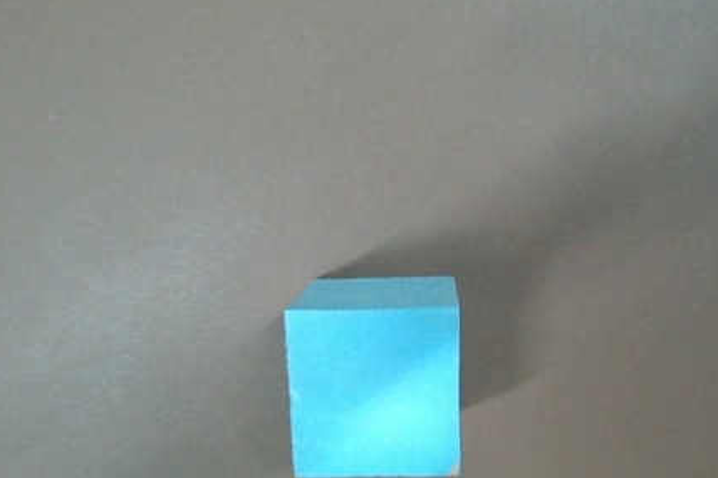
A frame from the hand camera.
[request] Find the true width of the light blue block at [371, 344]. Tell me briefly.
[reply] Around 0.058 metres across.
